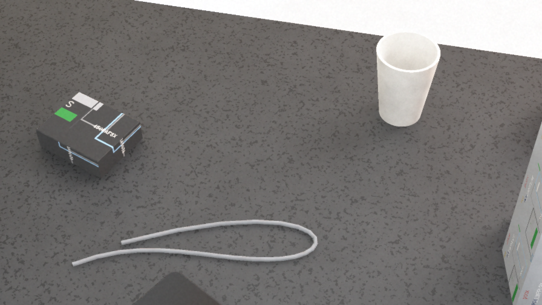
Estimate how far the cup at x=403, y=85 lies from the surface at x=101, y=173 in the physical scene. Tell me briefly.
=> Straight line: 348 millimeters.
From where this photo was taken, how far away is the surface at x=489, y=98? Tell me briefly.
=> It's 1059 millimeters away.
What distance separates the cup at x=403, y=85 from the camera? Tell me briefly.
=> Estimated at 970 millimeters.
